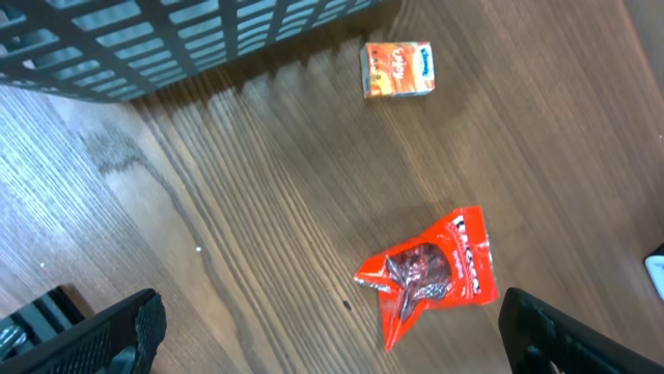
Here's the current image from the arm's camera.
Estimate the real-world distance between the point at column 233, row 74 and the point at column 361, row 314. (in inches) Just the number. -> 11.3
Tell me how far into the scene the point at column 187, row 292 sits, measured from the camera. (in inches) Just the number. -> 13.0
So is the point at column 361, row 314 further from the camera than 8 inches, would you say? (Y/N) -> Y.
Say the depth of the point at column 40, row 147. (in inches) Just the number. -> 11.9
